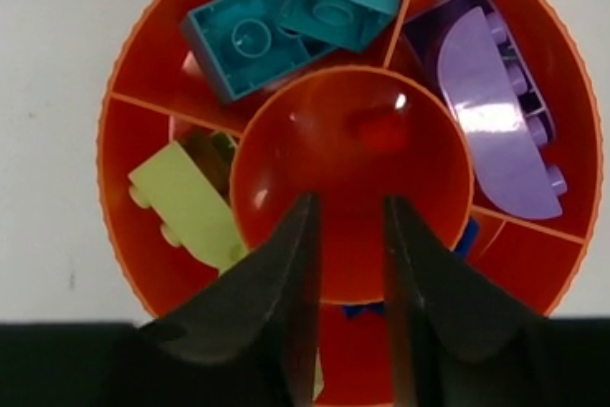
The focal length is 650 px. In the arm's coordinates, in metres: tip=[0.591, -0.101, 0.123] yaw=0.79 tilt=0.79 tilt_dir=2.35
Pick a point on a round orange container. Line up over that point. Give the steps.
Round orange container: at (359, 119)
Spot straight below the gripper: (350, 172)
Gap right in the image: about 0.003 m
Gap up in the image: about 0.016 m
Image right, in the arm's axes = (cos(yaw), sin(yaw)) = (cos(0.79), sin(0.79)) = (0.704, 0.710)
Image up, in the arm's axes = (-sin(yaw), cos(yaw)) = (-0.710, 0.704)
Move = gap right * image right + gap up * image up = 0.003 * (0.704, 0.710) + 0.016 * (-0.710, 0.704) = (-0.009, 0.013) m
Target = tip + move = (0.591, -0.101) + (-0.009, 0.013) = (0.582, -0.088) m
Length of the move = sqrt((-0.009)^2 + 0.013^2) = 0.016 m
Already lined up (within 0.02 m)? 0.016 < 0.02, so yes
